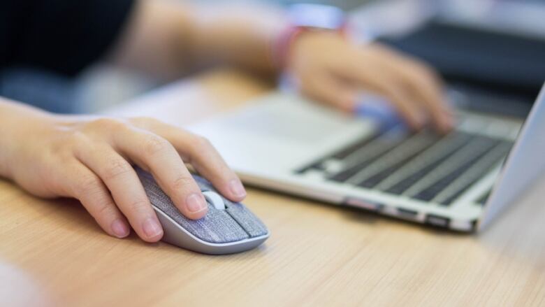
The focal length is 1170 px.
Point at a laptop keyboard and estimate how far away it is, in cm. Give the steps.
Position in the image: (416, 164)
Edges: (299, 170), (502, 160)
Apparent size = sqrt((502 - 299)^2 + (170 - 160)^2) = 203 px
Actual size ≈ 17.5 cm
Depth = focal length * actual size / apparent size = 1170 * 17.5 / 203 = 100.9 cm
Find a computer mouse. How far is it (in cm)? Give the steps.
Position in the image: (209, 227)
Edges: (144, 188), (264, 241)
Apparent size = sqrt((264 - 144)^2 + (241 - 188)^2) = 131 px
Actual size ≈ 9.0 cm
Depth = focal length * actual size / apparent size = 1170 * 9.0 / 131 = 80.4 cm
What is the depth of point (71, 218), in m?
0.841
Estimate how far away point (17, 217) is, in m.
0.836
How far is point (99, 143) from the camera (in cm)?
82.8
